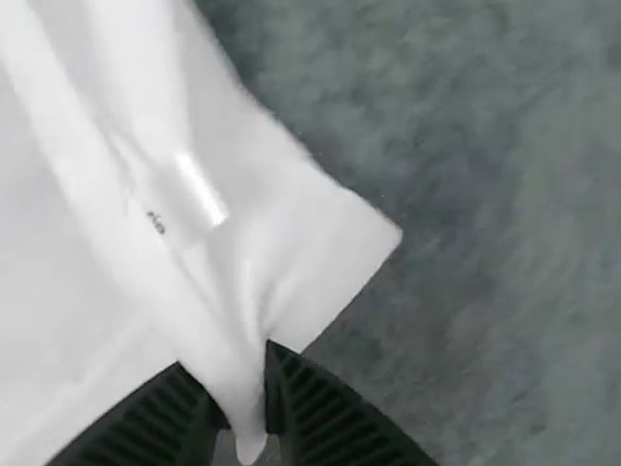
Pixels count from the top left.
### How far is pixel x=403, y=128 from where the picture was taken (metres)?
About 0.205 metres from the camera.

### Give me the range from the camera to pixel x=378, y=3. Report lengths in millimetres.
About 190 millimetres.

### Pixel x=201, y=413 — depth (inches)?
Estimated at 4.0 inches.

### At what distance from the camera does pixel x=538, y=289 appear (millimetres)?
252 millimetres.

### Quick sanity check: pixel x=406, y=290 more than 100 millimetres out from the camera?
yes

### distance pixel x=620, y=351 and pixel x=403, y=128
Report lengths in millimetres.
The distance is about 172 millimetres.

